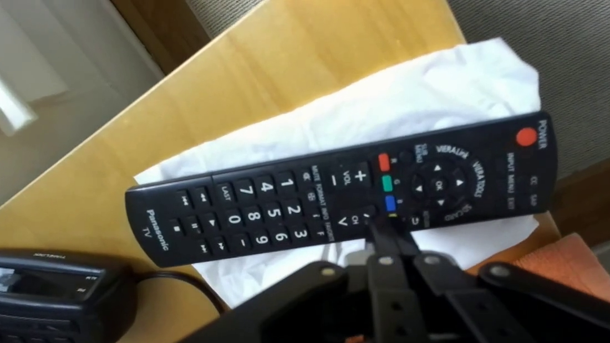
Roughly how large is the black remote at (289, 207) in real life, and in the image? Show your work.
Physical size ≈ 21.3 cm
Endpoints: (135, 235), (556, 159)
Size in the image = √((556 − 135)² + (235 − 159)²) = 428 px
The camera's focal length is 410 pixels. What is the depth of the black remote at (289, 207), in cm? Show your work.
Depth = focal length × physical size / size in the image = 410 × 21.3 / 428 = 20.4 cm
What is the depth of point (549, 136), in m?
0.175
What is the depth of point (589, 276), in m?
0.210
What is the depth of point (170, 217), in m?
0.218
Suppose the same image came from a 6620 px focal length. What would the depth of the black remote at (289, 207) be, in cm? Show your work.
Depth = focal length × physical size / size in the image = 6620 × 21.3 / 428 = 329.5 cm
